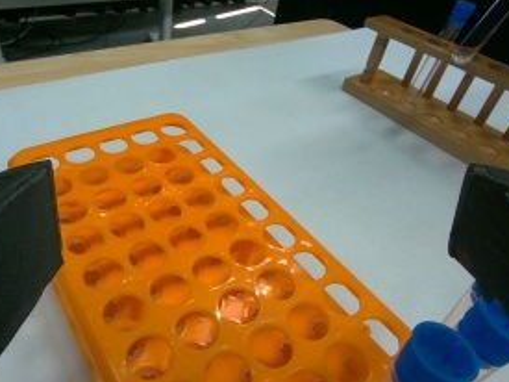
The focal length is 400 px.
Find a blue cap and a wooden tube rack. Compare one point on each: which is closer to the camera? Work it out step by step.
Blue cap: at (437, 360), depth ≈ 10.0 cm
Wooden tube rack: at (459, 132), depth ≈ 40.3 cm
Compare the depths: 10.0 < 40.3
Closer to the camera: blue cap
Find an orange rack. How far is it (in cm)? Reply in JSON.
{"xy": [210, 295], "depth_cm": 18.3}
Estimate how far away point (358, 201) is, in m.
0.322
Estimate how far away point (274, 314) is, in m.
0.179
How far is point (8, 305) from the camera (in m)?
0.069
